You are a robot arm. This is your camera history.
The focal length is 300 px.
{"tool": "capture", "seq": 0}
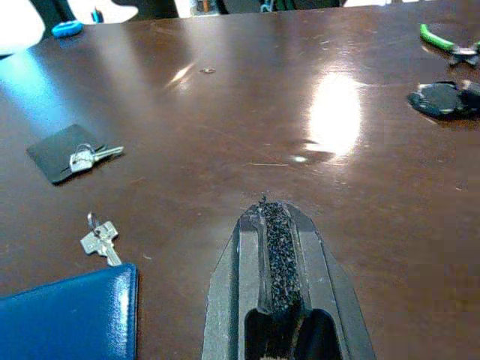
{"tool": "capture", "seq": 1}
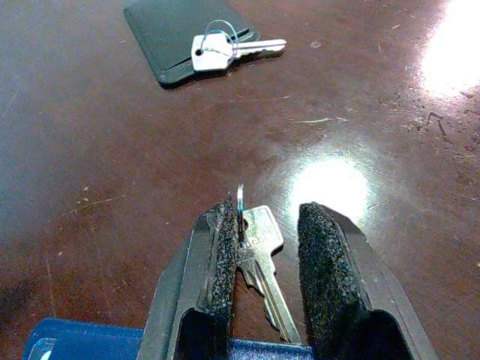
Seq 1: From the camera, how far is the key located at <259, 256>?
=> 11.0 cm
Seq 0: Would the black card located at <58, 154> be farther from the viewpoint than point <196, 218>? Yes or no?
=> yes
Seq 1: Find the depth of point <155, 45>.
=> 19.5 cm
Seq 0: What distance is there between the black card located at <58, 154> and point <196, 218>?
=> 18.8 cm
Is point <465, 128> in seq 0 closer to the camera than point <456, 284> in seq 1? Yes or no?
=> no
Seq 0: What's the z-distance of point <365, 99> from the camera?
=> 28.3 cm
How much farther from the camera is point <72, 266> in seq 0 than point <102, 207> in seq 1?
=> 6.1 cm
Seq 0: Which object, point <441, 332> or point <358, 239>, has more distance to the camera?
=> point <358, 239>
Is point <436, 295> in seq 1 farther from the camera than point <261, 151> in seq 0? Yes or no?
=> no
